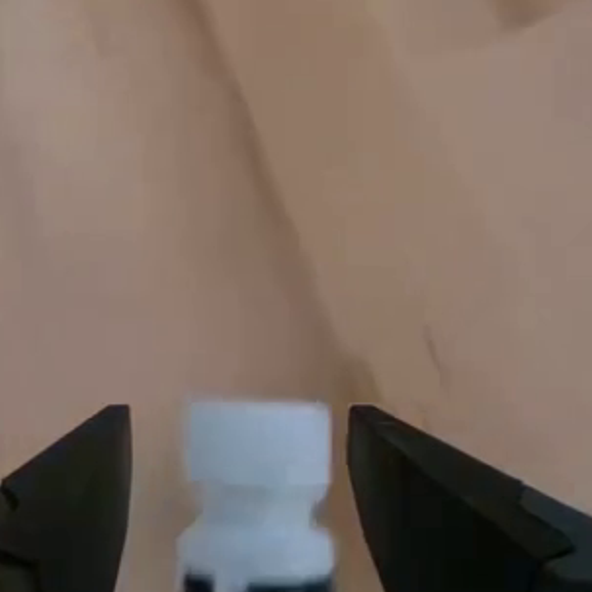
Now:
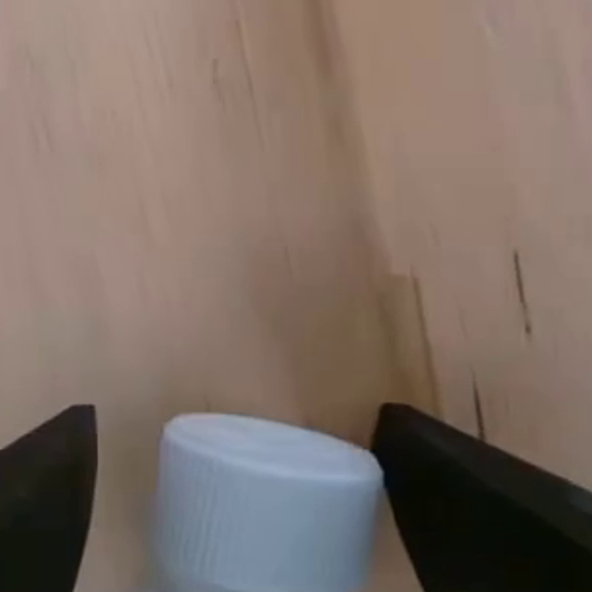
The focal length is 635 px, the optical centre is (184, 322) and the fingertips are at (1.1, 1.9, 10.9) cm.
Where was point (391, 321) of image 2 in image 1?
[351, 389]
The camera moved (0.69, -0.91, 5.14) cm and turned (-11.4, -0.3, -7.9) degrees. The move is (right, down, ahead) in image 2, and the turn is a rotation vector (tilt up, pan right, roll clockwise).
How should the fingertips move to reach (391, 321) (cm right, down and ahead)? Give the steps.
In image 1: (351, 389)
Lens distortion: small
Without the rotation = (351, 389) rotated by (11.4, 0.3, 7.9) degrees = (352, 285)
Parallax in x = 352 - 391 = -39 px
Pixels from centre = 352 - 184 = 168 px
Depth = (focal length * move right - pixels from centre * move ahead) / parallax = (635 * 0.69 - 168 * 5.14) / (-39) = (438.15 - 863.52) / (-39) = -425.37 / (-39) = 10.9 cm
Right of the camera = (x - centre x) * depth / focal length = (391 - 184) * 10.9 / 635 = 3.6 cm
Down from the camera = (y - centre y) * depth / focal length = (321 - 322) * 10.9 / 635 = 0.0 cm
Offset = (right, down, depth) - fingertips = (3.6, 0.0, 10.9) - (1.1, 1.9, 10.9) = (2.5, -1.9, 0.0) cm
Between the fingers? maybe
